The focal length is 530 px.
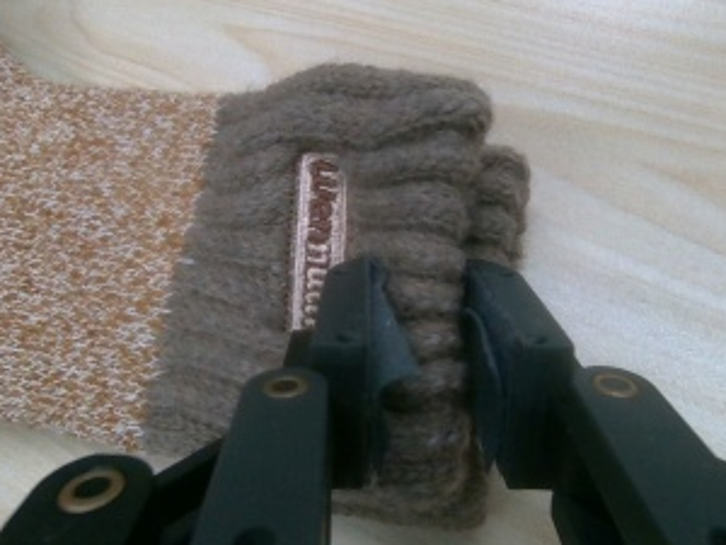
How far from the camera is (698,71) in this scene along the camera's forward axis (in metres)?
0.140

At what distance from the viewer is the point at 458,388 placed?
0.085 m

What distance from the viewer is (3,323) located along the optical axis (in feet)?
0.439

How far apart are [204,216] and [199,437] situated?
5.5 cm

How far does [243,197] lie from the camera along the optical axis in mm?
121

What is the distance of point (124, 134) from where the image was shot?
16.0 centimetres

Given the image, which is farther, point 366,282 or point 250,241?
point 250,241

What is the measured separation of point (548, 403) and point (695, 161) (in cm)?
9.8

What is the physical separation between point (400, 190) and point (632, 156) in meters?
0.079

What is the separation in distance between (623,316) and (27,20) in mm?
228

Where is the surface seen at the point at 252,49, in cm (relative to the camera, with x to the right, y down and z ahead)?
(-3.6, -7.3, 17.2)

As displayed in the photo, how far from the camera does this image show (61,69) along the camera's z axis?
0.611 feet

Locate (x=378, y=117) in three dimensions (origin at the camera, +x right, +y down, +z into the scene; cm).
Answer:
(0.3, -2.9, 9.8)

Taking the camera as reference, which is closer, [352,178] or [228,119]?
[352,178]

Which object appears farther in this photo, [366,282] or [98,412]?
[98,412]

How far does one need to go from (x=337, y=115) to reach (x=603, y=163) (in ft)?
0.254

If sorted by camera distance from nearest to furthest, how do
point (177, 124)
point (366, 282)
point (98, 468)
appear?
point (98, 468) → point (366, 282) → point (177, 124)

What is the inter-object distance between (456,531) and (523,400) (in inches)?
1.69

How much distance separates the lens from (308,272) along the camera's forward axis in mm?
101

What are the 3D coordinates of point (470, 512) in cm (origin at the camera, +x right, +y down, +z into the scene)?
(2.0, 4.4, 9.7)

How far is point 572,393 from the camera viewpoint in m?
0.066

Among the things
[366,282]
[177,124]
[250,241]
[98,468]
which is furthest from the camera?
[177,124]

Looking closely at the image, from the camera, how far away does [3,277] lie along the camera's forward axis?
0.465 ft
